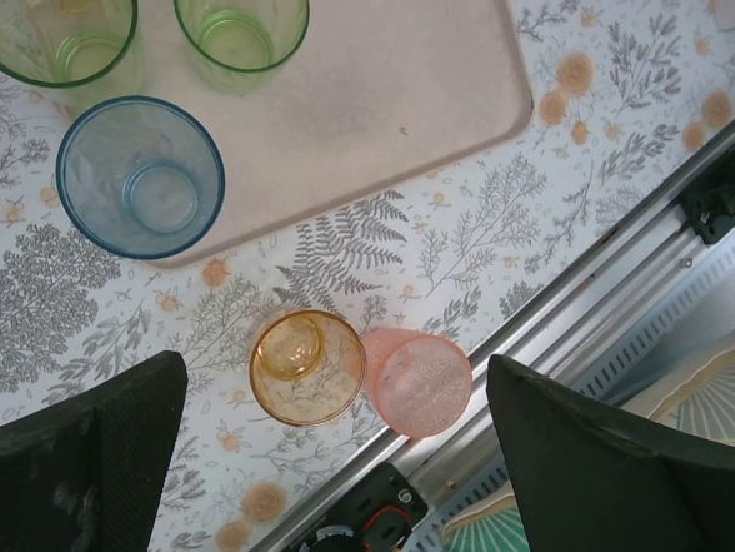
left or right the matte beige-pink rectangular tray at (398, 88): Right
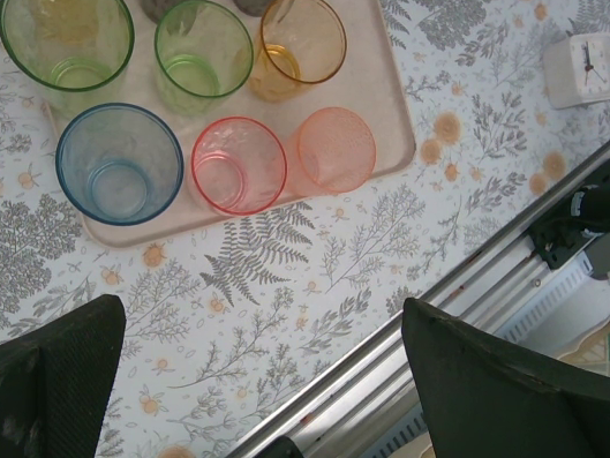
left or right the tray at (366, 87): Right
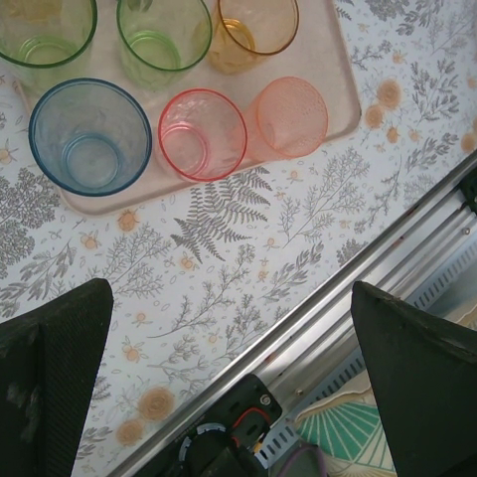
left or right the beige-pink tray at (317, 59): Right
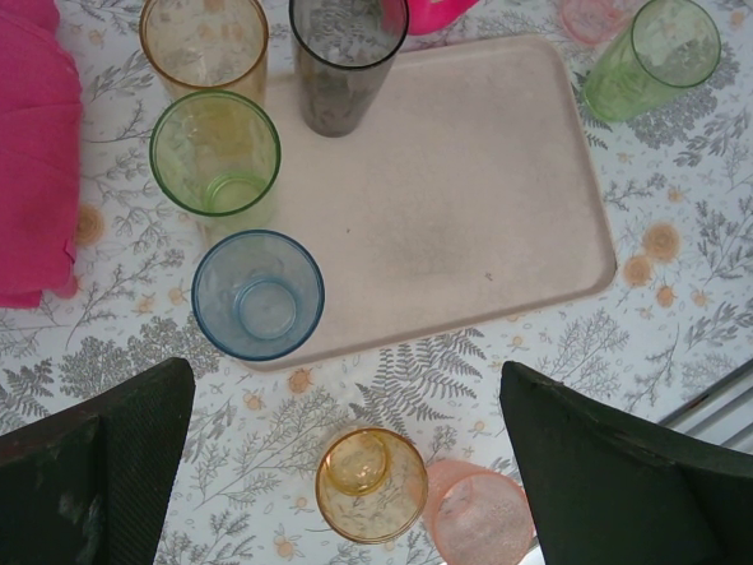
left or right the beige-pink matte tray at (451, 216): Right
